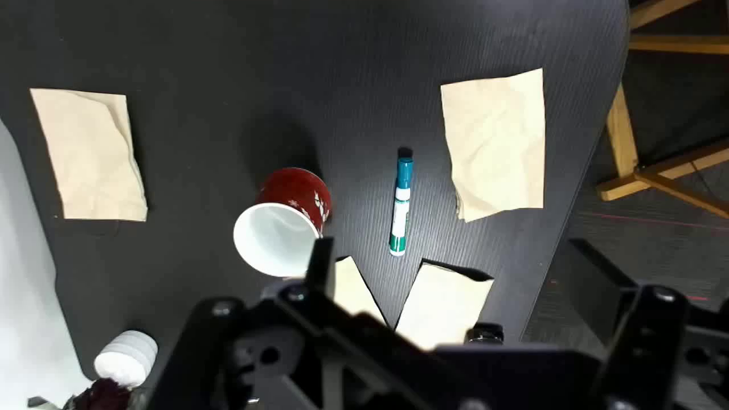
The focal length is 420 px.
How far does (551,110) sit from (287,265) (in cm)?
34.0

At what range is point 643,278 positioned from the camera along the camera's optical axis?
164.3 centimetres

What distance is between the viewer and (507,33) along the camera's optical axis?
423 millimetres

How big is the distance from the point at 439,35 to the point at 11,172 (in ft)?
1.881

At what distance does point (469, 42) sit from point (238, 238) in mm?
317

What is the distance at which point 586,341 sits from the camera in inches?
71.32

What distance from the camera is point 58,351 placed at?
69.1 centimetres

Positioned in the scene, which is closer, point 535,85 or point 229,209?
point 535,85

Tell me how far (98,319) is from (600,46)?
79.0cm

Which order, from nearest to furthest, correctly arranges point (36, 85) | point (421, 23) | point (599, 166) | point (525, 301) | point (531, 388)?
point (531, 388) → point (421, 23) → point (36, 85) → point (525, 301) → point (599, 166)

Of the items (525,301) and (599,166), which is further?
(599,166)

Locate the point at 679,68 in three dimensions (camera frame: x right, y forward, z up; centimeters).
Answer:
(92.9, 124.8, 41.5)

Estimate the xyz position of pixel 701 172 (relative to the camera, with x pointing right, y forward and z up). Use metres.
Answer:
(1.076, 1.352, 0.112)

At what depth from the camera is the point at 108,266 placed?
2.009ft

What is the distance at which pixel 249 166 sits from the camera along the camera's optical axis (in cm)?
51.4

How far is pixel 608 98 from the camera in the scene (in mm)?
448

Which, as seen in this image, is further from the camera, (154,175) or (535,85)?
(154,175)

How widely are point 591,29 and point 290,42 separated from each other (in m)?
0.305

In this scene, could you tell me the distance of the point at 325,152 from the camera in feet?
1.630

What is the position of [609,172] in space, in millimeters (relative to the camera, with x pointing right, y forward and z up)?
(830, 1442, 118)

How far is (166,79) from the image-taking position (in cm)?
46.9

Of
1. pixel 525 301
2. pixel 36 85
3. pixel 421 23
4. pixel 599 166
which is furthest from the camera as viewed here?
pixel 599 166

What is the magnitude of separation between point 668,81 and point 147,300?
4.906ft
